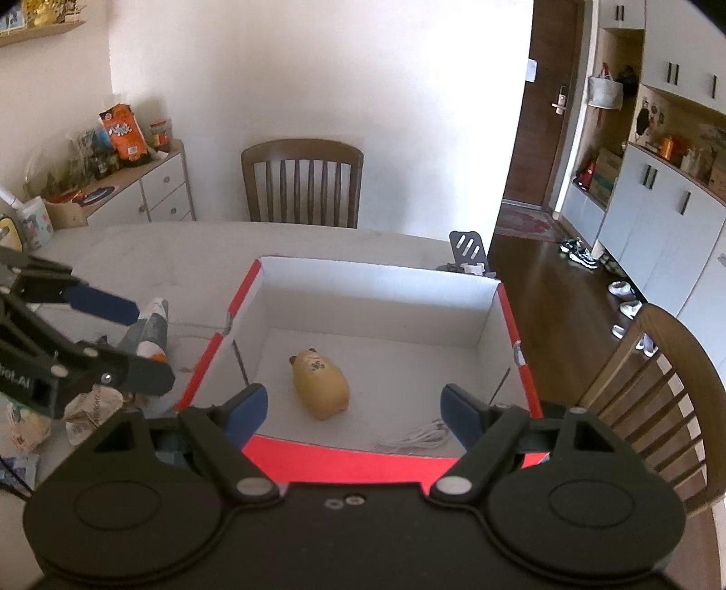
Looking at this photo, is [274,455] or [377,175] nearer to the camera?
[274,455]

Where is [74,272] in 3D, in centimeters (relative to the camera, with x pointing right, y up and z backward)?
(-58.9, 8.0, -52.5)

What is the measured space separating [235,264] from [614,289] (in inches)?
89.85

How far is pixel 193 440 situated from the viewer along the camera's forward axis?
7.6 centimetres

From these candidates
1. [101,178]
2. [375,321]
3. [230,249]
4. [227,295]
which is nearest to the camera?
[375,321]

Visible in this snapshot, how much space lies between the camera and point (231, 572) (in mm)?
34

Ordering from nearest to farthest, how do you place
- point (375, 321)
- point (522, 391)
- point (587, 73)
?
1. point (522, 391)
2. point (375, 321)
3. point (587, 73)

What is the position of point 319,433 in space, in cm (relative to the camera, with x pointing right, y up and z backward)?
(-3.6, -12.4, -32.4)

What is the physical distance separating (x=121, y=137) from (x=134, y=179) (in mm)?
224

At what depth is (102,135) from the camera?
0.915 meters

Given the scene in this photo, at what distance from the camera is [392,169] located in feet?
3.860

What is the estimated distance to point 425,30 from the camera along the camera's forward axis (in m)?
0.808

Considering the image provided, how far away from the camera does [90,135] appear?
876mm

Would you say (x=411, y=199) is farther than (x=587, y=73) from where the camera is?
No

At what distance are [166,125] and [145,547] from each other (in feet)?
4.714

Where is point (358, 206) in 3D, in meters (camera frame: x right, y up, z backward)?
(0.011, 0.379, -1.201)

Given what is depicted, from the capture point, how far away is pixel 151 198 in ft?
3.255

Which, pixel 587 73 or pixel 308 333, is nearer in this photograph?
pixel 308 333

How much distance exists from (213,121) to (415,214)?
880 mm

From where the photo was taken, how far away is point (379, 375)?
38.6 centimetres

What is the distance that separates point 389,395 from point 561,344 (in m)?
1.502

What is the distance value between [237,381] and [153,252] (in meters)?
0.419

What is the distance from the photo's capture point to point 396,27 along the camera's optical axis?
0.814 metres
